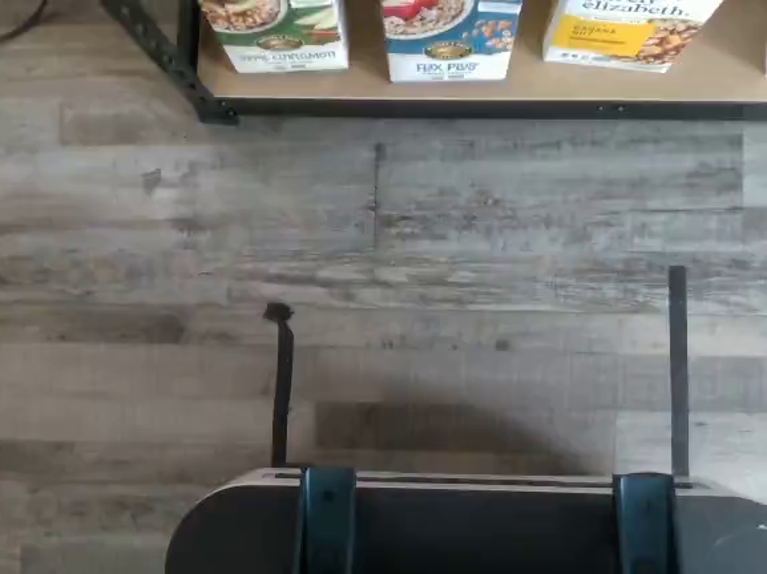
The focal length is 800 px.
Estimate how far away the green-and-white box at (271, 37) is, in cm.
81.2
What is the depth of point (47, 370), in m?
1.01
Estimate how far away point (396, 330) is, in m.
0.97
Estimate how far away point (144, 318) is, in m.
1.00
